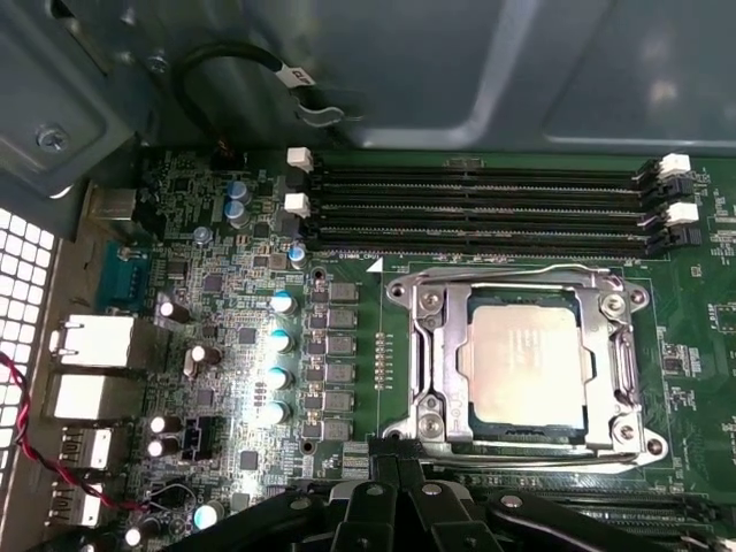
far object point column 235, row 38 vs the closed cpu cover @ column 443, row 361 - The closed cpu cover @ column 443, row 361.
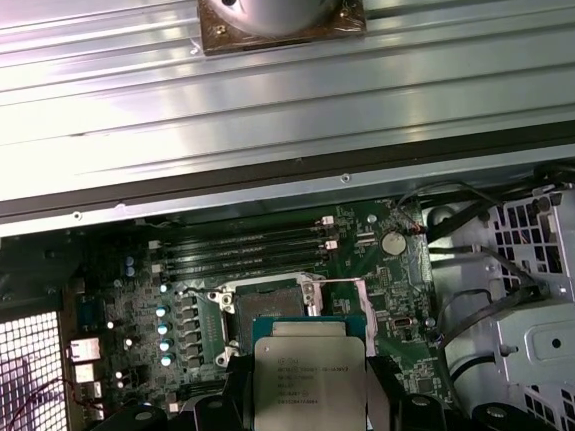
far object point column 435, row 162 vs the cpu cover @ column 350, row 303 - The cpu cover @ column 350, row 303.
